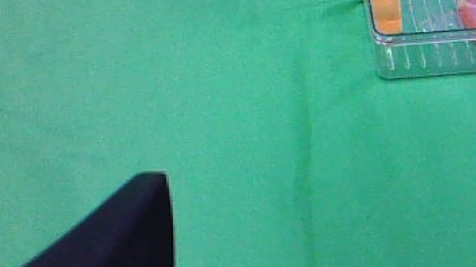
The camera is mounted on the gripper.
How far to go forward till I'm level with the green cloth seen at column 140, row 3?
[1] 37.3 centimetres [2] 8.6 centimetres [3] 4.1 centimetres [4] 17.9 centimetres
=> [1] 37.3 centimetres
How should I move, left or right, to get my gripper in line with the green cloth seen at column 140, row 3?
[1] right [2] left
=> [2] left
